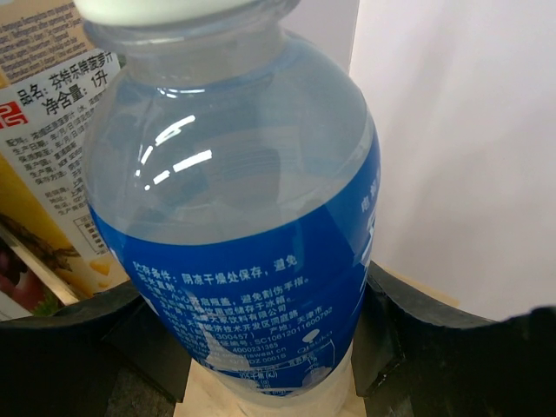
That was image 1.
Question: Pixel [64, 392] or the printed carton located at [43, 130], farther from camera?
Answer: printed carton located at [43, 130]

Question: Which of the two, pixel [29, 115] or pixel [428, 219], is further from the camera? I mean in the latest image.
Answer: pixel [428, 219]

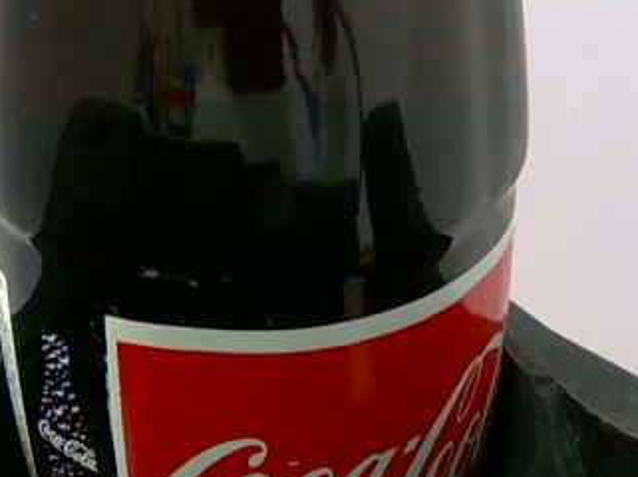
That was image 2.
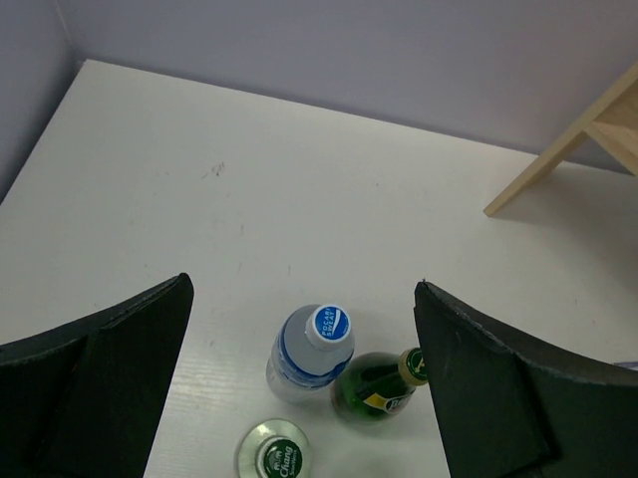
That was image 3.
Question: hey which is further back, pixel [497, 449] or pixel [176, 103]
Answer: pixel [176, 103]

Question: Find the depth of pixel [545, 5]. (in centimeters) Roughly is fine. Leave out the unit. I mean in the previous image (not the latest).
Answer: 29

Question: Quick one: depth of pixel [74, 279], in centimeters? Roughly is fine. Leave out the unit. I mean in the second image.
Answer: 8

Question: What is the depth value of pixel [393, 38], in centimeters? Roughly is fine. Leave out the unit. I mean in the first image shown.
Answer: 32

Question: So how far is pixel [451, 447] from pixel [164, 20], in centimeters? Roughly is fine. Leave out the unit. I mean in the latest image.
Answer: 65

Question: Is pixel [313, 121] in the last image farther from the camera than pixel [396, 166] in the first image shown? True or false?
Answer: true

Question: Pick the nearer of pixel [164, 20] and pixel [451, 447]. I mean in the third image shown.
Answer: pixel [451, 447]

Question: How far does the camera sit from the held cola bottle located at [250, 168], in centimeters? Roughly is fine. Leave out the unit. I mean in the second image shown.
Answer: 7

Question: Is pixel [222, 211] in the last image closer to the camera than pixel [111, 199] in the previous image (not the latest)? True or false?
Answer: false

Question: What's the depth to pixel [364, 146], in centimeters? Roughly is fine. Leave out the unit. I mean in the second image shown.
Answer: 8

